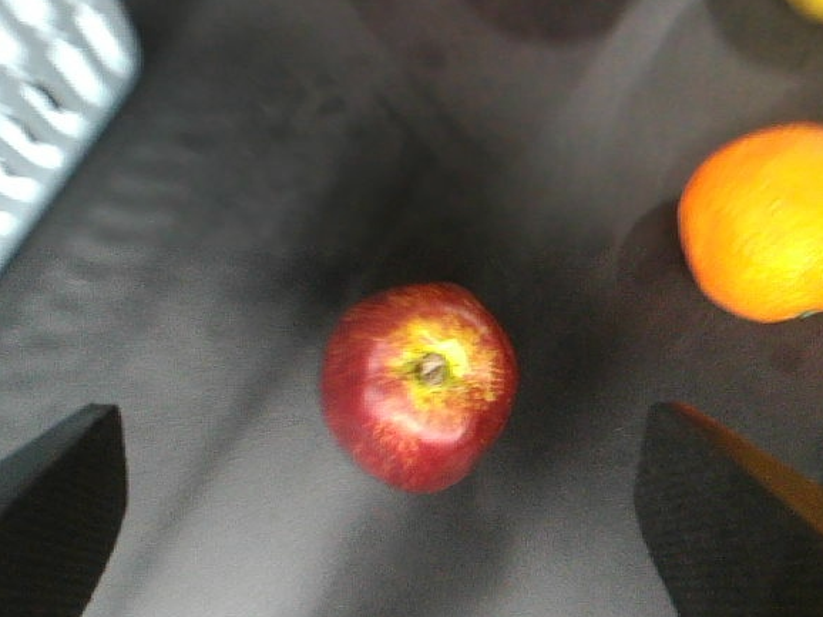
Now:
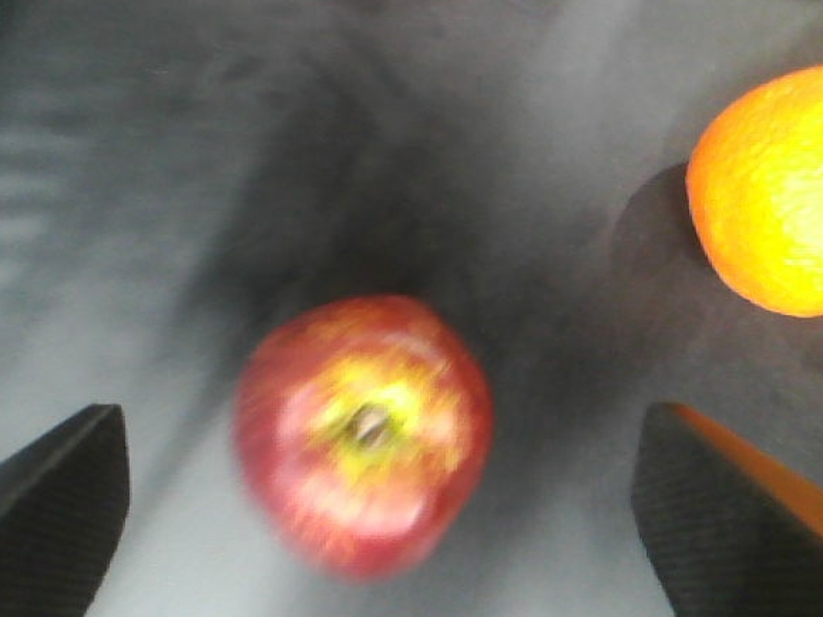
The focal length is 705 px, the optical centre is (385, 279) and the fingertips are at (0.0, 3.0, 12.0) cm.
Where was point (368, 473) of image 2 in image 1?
[429, 400]
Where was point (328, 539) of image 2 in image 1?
[400, 441]
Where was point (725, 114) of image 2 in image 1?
[709, 160]
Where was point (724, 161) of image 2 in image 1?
[705, 197]
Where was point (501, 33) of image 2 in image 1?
[537, 88]
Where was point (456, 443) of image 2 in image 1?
[492, 386]
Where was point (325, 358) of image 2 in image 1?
[400, 319]
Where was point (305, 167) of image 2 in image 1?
[376, 185]
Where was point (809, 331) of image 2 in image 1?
[771, 334]
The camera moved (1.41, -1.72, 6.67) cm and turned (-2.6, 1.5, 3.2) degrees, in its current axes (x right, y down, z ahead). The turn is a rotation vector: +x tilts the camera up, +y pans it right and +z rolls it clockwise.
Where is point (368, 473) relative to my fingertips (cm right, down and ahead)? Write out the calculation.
Match in image 1: (429, 400)
Lens distortion: small
Without the rotation = (429, 400) rotated by (2.6, -1.5, -3.2) degrees = (416, 365)
Shift in y = 365 - 473 = -108 px
Pixels from centre = 365 - 279 = 86 px
Depth = (focal length × move down - pixels from centre × move ahead) / shift = (705 × (-1.72) - 86 × 6.67) / (-108) = (-1212.6 - 573.62) / (-108) = -1786.22 / (-108) = 16.5 cm
Right of the camera = (x - centre x) × depth / focal length = (368 - 385) × 16.5 / 705 = -0.4 cm
Down from the camera = (y - centre y) × depth / focal length = (473 - 279) × 16.5 / 705 = 4.5 cm
From the fingertips = (right, down, depth) - fingertips = (-0.4, 4.5, 16.5) - (0.0, 3.0, 12.0) = (-0.4, 1.5, 4.5) cm
Would the fingertips close on that exact spot? no
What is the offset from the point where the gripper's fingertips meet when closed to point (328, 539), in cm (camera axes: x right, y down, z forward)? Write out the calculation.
Match in image 1: (400, 441)
Lens distortion: small
Without the rotation = (400, 441) rotated by (2.6, -1.5, -3.2) degrees = (390, 407)
Shift in y = 407 - 539 = -132 px
Pixels from centre = 407 - 279 = 128 px
Depth = (focal length × move down - pixels from centre × move ahead) / shift = (705 × (-1.72) - 128 × 6.67) / (-132) = (-1212.6 - 853.76) / (-132) = -2066.36 / (-132) = 15.7 cm
Right of the camera = (x - centre x) × depth / focal length = (328 - 385) × 15.7 / 705 = -1.3 cm
Down from the camera = (y - centre y) × depth / focal length = (539 - 279) × 15.7 / 705 = 5.8 cm
From the fingertips = (right, down, depth) - fingertips = (-1.3, 5.8, 15.7) - (0.0, 3.0, 12.0) = (-1.3, 2.8, 3.7) cm
Would the fingertips close on that exact spot? no
